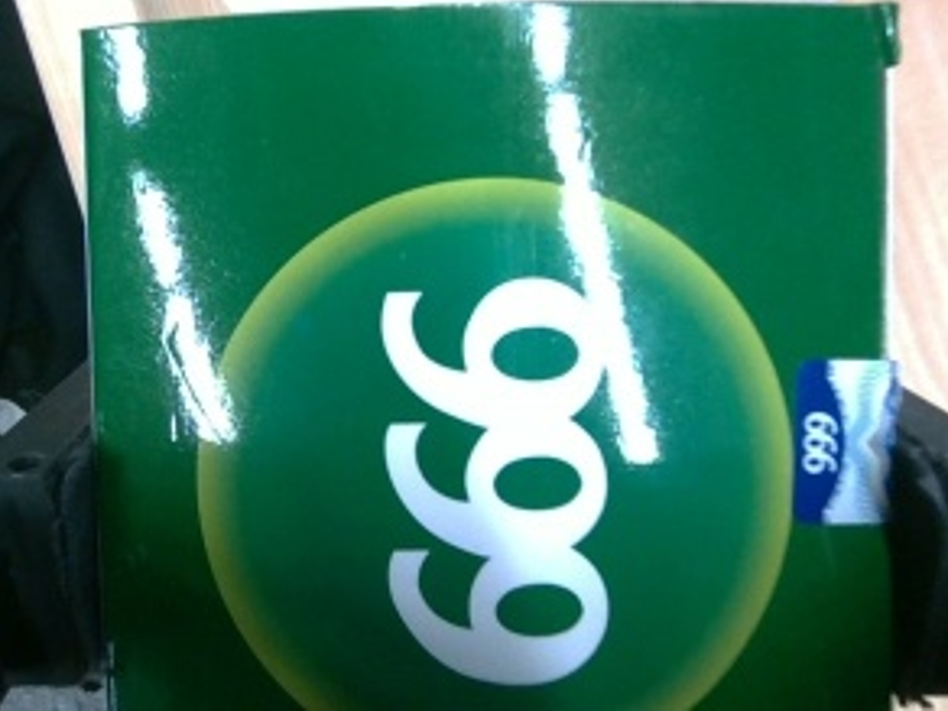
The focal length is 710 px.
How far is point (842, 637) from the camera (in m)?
0.069
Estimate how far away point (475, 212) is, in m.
0.066
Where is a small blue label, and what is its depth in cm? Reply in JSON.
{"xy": [845, 387], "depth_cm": 6.8}
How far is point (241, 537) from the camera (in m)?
0.068
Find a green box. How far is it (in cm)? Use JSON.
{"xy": [488, 232], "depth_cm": 6.6}
